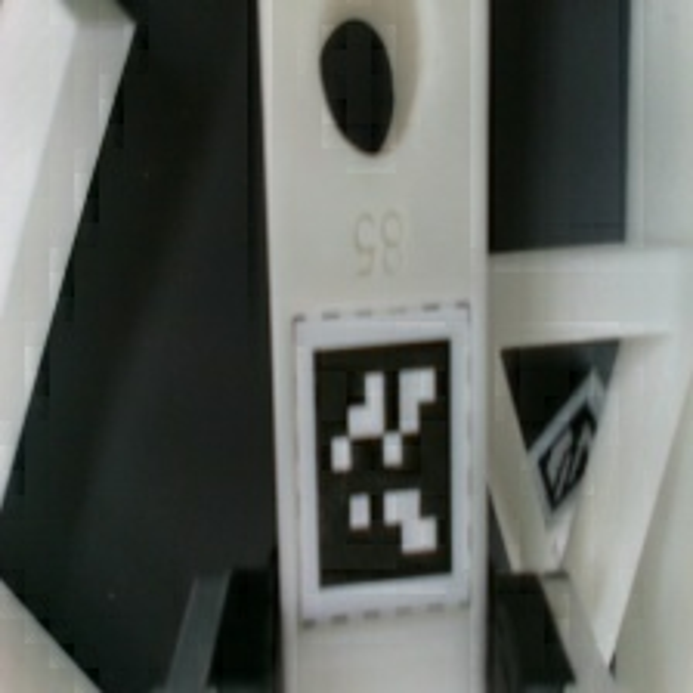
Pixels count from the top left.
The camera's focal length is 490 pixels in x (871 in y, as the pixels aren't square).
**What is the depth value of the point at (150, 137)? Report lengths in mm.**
171

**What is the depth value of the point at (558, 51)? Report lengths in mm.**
150

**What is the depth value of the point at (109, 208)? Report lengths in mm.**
178

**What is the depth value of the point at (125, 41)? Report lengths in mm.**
163

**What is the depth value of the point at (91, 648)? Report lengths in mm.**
216

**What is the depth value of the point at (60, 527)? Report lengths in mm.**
207

